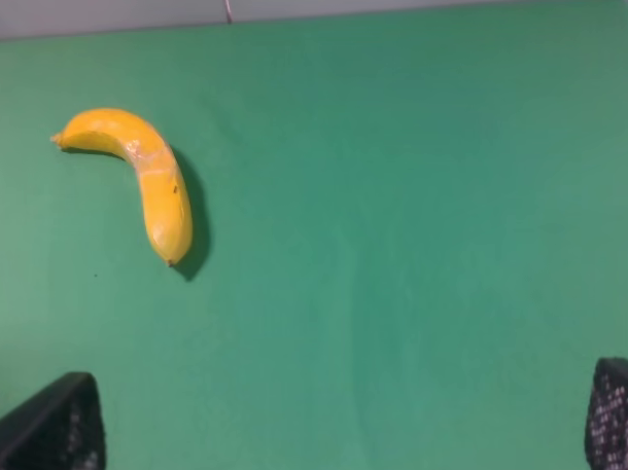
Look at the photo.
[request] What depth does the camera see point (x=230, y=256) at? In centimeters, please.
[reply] 47.1 cm.
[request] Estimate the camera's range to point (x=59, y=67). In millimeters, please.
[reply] 629 mm.
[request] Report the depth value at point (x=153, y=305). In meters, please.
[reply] 0.445 m.
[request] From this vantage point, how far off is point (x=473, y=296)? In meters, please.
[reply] 0.442 m.
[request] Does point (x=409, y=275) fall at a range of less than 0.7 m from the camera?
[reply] Yes.
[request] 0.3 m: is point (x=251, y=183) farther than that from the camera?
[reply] Yes.
